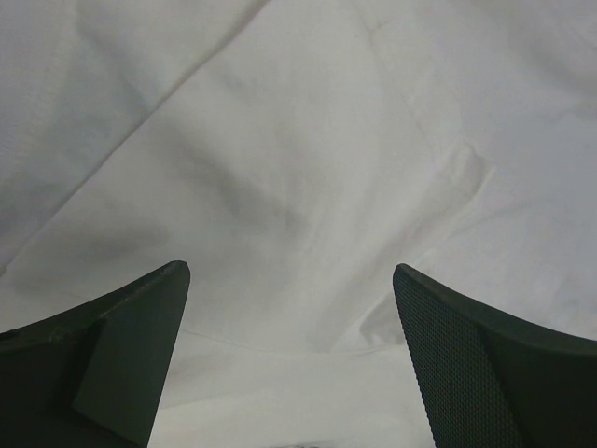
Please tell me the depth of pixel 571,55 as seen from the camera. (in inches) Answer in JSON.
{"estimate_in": 10}
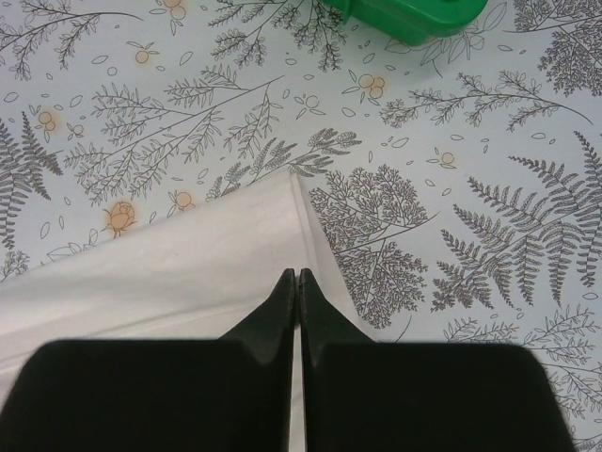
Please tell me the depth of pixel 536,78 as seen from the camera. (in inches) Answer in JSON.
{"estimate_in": 9}
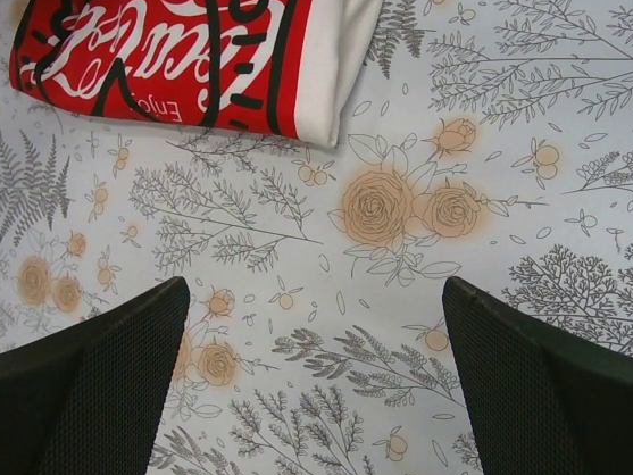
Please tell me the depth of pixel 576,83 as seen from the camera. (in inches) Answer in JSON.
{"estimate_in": 8}
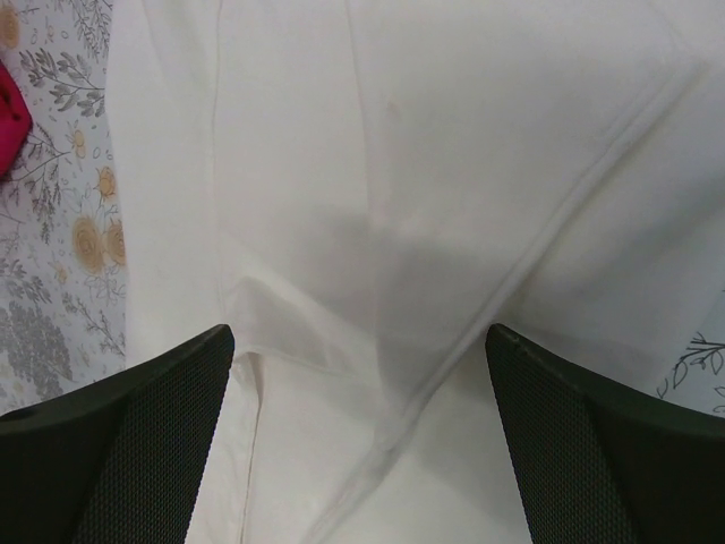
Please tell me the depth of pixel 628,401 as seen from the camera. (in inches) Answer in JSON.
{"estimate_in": 3}
